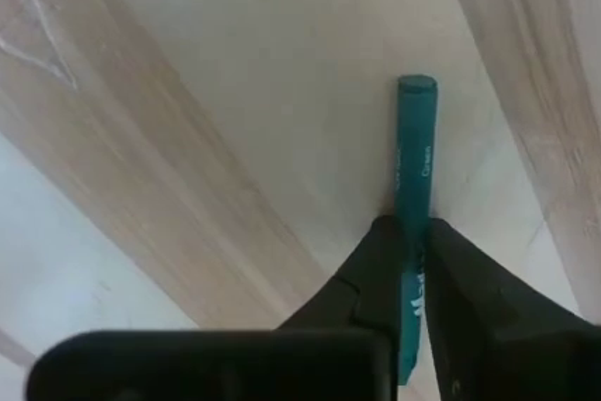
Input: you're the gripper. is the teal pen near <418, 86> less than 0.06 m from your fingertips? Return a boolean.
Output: True
